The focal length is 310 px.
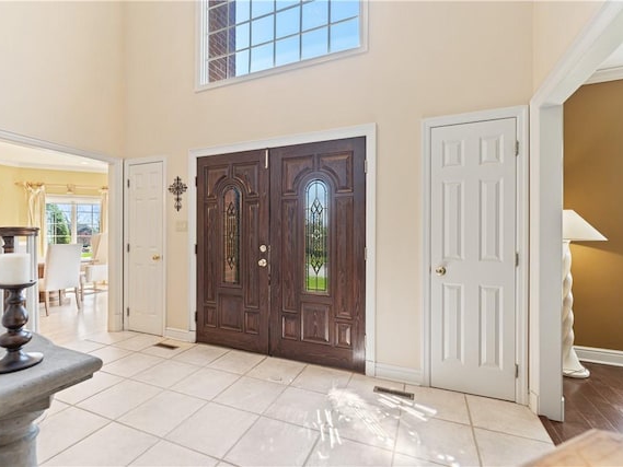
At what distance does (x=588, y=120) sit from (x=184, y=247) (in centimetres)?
424

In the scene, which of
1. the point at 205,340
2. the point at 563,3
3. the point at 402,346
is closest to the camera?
the point at 563,3

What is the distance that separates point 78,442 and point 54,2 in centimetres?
412

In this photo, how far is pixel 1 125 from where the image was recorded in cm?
279

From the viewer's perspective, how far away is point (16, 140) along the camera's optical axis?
9.60 feet

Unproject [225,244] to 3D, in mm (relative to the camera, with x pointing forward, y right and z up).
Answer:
(3312, -926, -116)

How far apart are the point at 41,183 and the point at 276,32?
6.78m

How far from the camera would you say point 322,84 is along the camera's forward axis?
288 cm

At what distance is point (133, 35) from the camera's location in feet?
12.5

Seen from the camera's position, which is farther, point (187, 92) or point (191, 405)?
point (187, 92)

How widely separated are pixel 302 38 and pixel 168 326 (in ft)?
11.3

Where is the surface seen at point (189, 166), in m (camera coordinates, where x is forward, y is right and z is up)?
(3.45, -1.36, 0.74)

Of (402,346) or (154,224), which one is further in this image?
(154,224)

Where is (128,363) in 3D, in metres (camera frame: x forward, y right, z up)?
(2.89, -1.72, -1.22)

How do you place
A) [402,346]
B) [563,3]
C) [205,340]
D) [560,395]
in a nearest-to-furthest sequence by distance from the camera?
[563,3], [560,395], [402,346], [205,340]

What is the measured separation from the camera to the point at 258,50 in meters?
3.34

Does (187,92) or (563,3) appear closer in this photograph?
(563,3)

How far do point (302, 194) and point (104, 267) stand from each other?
4.81 metres

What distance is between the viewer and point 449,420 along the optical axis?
209cm

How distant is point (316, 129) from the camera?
289 centimetres

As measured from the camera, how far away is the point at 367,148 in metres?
2.70

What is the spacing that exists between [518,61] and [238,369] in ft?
10.9

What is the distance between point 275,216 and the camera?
305 cm
